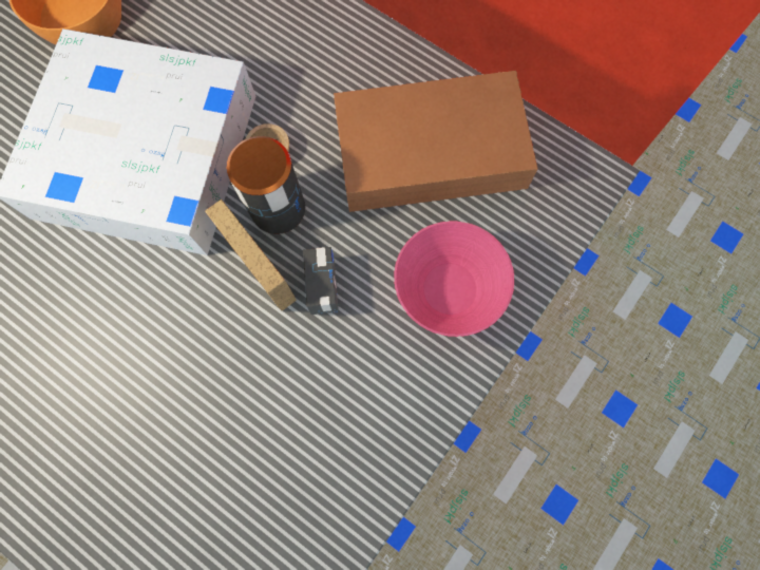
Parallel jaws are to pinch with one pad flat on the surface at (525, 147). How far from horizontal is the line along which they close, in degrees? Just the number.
90

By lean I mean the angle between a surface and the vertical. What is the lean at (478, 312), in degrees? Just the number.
37

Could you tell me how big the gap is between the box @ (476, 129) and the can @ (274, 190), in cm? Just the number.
5.1

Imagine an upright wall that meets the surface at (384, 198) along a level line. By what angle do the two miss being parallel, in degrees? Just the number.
0

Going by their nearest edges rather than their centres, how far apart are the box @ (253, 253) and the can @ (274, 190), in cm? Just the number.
1.7

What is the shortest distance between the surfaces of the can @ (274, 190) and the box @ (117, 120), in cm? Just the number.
3.4

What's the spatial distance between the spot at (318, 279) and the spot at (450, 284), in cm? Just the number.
15.1

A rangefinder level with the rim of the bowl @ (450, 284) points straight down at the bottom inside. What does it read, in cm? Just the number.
4.7

